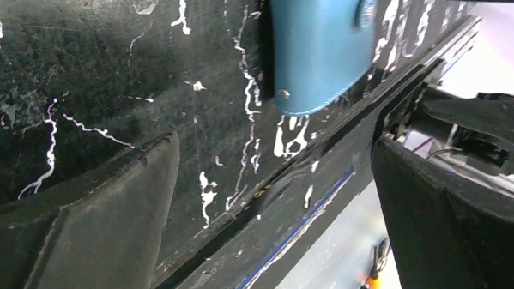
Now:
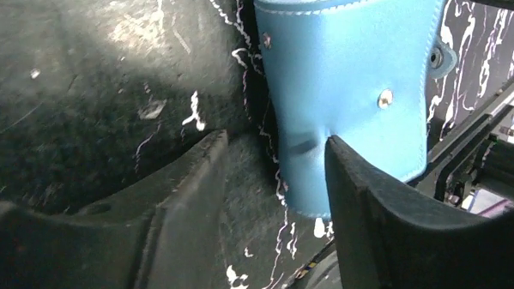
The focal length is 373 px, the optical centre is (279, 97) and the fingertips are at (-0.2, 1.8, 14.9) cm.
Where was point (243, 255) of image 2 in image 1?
[214, 162]
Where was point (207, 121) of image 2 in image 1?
[192, 27]
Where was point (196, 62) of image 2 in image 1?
out of view
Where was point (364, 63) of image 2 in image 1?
out of view
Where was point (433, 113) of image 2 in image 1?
[379, 54]
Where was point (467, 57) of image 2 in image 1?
[410, 5]
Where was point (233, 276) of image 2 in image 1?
[205, 182]
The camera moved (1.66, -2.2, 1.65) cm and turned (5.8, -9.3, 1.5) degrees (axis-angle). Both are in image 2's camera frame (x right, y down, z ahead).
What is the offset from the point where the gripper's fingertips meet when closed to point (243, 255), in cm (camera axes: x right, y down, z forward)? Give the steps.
In image 1: (214, 162)
Lens distortion: small
With the camera's turn undone = (214, 162) rotated by (-5.8, 9.3, -1.5) degrees = (277, 201)
Disparity in y = 201 - 255 = -54 px
Pixels from centre = 201 - 97 = 104 px
Depth = (focal length * move down - pixels from centre * move ahead) / disparity = (373 * (-2.2) - 104 * 1.65) / (-54) = (-820.6 - 171.6) / (-54) = -992.2 / (-54) = 18.4 cm
Right of the camera = (x - centre x) * depth / focal length = (243 - 279) * 18.4 / 373 = -1.8 cm
Down from the camera = (y - centre y) * depth / focal length = (255 - 97) * 18.4 / 373 = 7.8 cm
From the fingertips = (right, down, depth) - fingertips = (-1.8, 7.8, 18.4) - (-0.2, 1.8, 14.9) = (-1.6, 6.0, 3.5) cm
Is that point where the fingertips would close? no
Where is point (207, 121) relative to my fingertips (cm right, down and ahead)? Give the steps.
In image 1: (192, 27)
Lens distortion: small
With the camera's turn undone = (192, 27) rotated by (-5.8, 9.3, -1.5) degrees = (254, 68)
Disparity in y = 68 - 121 = -53 px
Pixels from centre = 68 - 97 = -29 px
Depth = (focal length * move down - pixels from centre * move ahead) / disparity = (373 * (-2.2) - (-29) * 1.65) / (-53) = (-820.6 - (-47.85)) / (-53) = -772.75 / (-53) = 14.6 cm
Right of the camera = (x - centre x) * depth / focal length = (207 - 279) * 14.6 / 373 = -2.8 cm
Down from the camera = (y - centre y) * depth / focal length = (121 - 97) * 14.6 / 373 = 0.9 cm
From the fingertips = (right, down, depth) - fingertips = (-2.8, 0.9, 14.6) - (-0.2, 1.8, 14.9) = (-2.6, -0.9, -0.3) cm
Is that point where the fingertips would close? maybe
